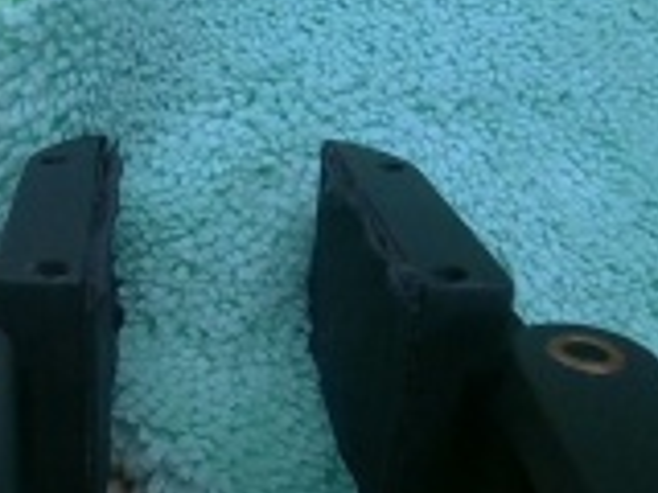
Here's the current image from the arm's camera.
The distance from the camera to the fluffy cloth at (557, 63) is 5.0 inches.
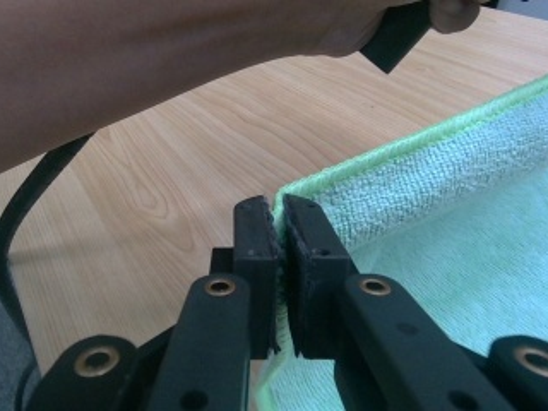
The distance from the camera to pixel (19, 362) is 31.8 inches.
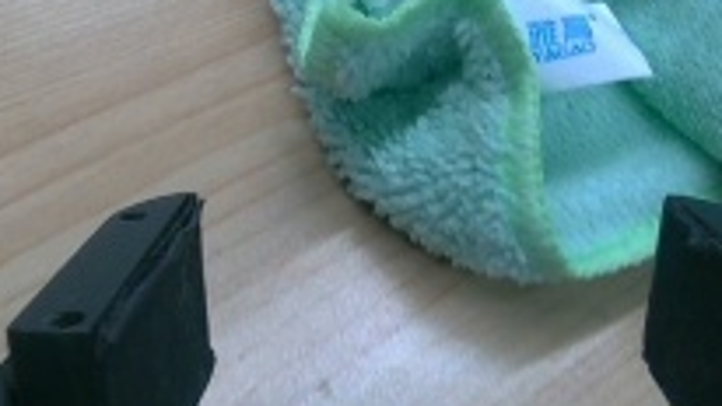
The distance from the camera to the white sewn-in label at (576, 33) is 5.9 inches.
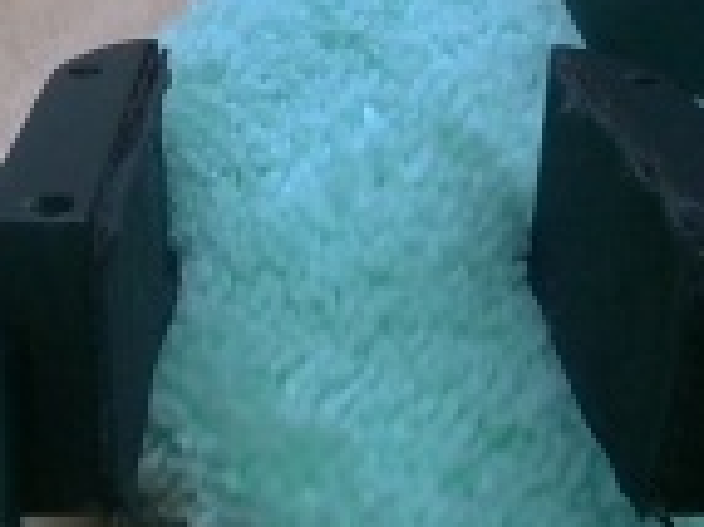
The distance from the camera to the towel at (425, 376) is 3.9 inches.
